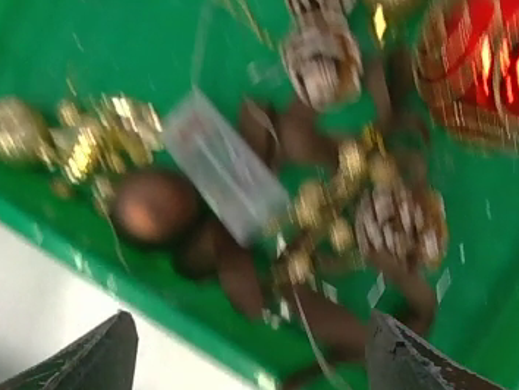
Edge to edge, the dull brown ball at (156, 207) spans 4.1 cm.
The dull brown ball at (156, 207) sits 28.2 cm from the camera.
